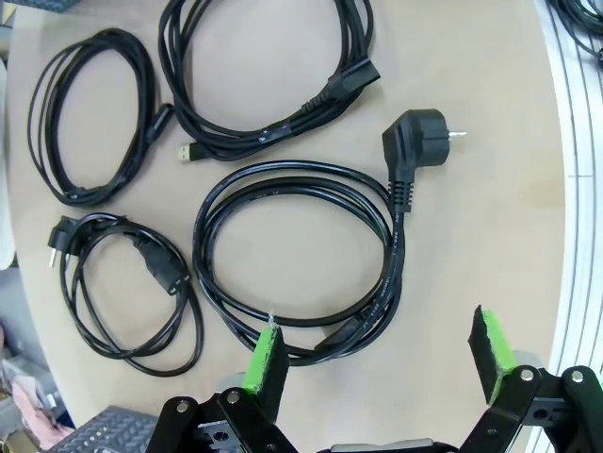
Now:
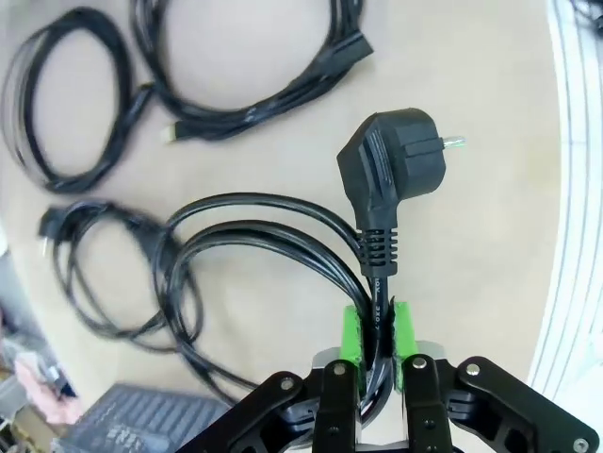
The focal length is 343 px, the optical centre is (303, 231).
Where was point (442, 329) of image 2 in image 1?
[449, 362]
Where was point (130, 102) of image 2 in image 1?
[152, 120]
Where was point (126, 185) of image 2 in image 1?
[140, 201]
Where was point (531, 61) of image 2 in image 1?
[534, 88]
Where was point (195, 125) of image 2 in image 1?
[210, 144]
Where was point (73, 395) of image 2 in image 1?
[69, 426]
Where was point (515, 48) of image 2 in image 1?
[518, 76]
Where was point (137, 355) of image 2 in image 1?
[133, 376]
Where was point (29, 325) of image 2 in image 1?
[31, 349]
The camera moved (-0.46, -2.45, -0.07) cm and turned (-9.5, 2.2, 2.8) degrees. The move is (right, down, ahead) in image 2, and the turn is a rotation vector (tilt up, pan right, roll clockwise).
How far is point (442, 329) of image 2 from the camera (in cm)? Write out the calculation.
Match in image 1: (449, 362)
Lens distortion: too large to triangulate
Depth by eye: about 26.4 cm
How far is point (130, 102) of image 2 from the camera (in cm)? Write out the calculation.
Match in image 1: (152, 120)
Lens distortion: too large to triangulate
Depth by eye: about 23.3 cm
